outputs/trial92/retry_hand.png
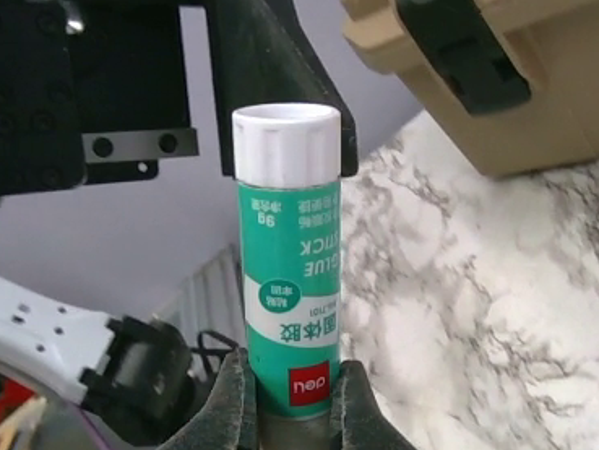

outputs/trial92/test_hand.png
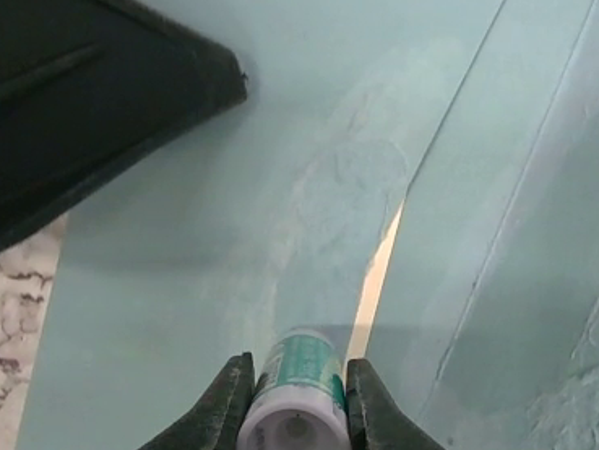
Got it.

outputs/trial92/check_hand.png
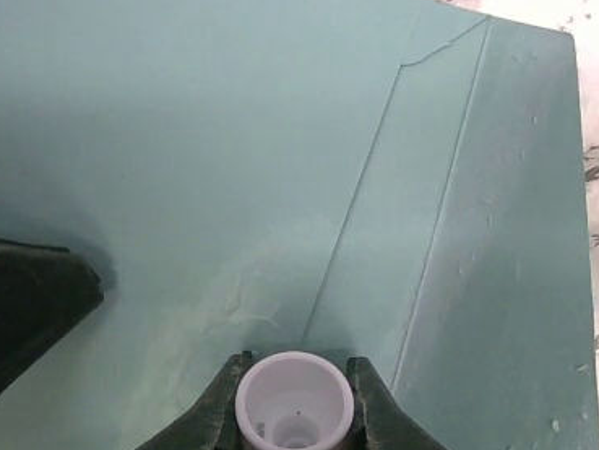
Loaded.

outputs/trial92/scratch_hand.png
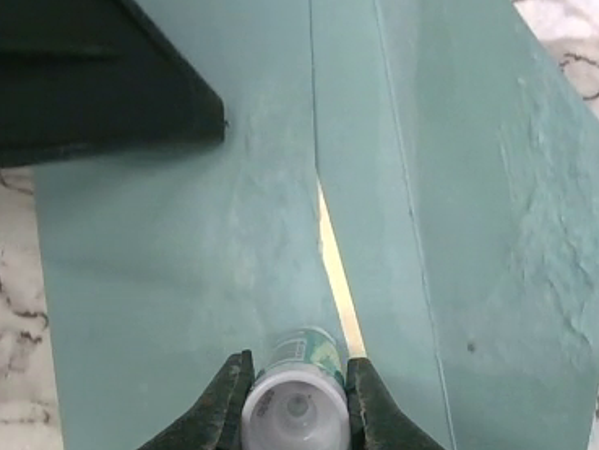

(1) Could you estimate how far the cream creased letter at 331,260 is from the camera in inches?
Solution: 7.2
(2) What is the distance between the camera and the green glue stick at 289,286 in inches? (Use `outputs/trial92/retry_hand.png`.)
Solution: 4.6
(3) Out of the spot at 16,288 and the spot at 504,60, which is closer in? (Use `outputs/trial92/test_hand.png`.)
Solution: spot at 504,60
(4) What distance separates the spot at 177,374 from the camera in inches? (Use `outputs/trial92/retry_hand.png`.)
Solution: 20.2
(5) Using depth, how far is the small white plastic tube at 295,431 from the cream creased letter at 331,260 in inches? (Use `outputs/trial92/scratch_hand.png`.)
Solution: 3.1
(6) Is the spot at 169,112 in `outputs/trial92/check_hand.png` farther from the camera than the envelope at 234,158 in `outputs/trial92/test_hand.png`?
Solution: no
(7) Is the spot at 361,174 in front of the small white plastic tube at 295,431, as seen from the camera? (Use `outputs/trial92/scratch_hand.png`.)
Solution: no
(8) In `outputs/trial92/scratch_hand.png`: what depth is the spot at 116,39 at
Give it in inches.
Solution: 6.3
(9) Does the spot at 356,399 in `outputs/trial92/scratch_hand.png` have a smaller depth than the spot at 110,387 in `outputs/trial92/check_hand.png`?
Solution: yes
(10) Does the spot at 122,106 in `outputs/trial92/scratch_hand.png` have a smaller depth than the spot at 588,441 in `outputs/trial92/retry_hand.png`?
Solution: yes
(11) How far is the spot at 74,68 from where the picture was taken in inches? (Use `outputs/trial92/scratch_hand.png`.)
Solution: 6.0
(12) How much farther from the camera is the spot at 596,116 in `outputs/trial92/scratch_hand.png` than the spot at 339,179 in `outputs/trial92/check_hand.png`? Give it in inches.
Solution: 1.4
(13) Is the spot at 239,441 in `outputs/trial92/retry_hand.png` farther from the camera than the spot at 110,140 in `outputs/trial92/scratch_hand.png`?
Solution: no
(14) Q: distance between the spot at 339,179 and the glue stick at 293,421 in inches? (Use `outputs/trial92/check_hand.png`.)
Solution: 2.4
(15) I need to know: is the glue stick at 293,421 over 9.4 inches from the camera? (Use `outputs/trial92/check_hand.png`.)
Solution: no
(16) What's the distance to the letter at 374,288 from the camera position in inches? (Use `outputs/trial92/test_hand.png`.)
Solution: 6.5
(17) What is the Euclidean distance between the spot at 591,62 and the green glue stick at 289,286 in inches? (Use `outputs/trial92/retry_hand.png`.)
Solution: 14.7
